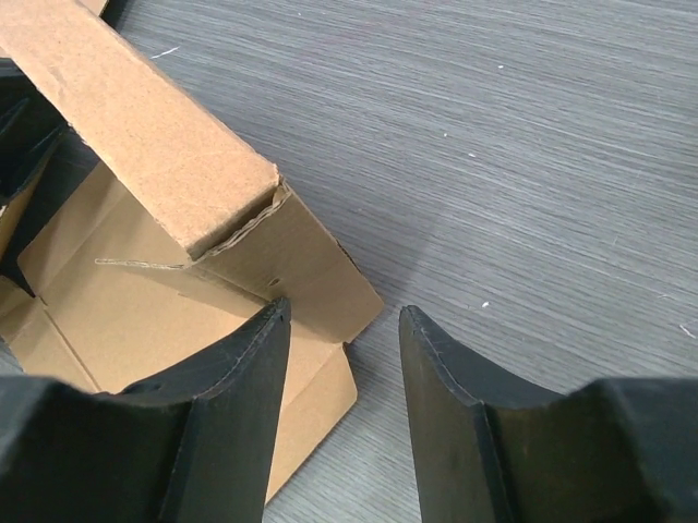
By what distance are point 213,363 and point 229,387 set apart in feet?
0.045

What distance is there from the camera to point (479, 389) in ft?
0.248

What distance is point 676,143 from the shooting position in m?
0.231

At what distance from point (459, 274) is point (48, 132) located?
235 millimetres

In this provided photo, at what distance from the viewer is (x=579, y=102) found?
0.817 ft

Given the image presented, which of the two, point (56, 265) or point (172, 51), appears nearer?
point (56, 265)

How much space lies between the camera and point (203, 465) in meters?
0.066

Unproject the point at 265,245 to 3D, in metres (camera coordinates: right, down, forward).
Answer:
(-0.024, -0.004, 0.119)

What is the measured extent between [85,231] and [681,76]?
0.383 metres

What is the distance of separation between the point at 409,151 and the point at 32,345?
0.273 meters

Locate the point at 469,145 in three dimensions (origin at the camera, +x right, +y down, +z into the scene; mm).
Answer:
(72, -70, 257)

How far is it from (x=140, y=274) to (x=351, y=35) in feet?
0.717

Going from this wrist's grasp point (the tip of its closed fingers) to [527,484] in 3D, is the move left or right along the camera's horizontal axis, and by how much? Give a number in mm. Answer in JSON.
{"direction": "right", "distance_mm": 24}

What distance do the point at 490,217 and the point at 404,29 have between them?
14.8 cm

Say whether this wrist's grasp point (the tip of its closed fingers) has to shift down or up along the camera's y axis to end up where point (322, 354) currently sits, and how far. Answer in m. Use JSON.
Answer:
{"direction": "down", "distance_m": 0.033}

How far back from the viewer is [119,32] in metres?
0.353

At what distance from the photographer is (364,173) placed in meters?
0.267

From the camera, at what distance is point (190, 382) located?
78 millimetres

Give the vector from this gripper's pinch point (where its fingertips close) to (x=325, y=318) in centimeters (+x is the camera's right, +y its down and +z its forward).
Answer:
(-0.9, 0.8, 4.4)

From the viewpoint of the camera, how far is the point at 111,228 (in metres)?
0.289

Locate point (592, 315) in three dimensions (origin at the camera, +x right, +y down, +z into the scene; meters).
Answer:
(0.124, 0.028, 0.217)

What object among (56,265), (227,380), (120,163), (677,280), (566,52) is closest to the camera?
(227,380)

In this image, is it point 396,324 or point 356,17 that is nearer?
point 396,324

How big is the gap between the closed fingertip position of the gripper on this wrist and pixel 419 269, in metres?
0.104

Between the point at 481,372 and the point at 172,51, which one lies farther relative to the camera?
the point at 172,51

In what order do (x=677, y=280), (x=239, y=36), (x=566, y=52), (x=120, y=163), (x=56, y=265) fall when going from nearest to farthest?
1. (x=120, y=163)
2. (x=677, y=280)
3. (x=566, y=52)
4. (x=56, y=265)
5. (x=239, y=36)

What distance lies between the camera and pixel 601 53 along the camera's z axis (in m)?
0.254
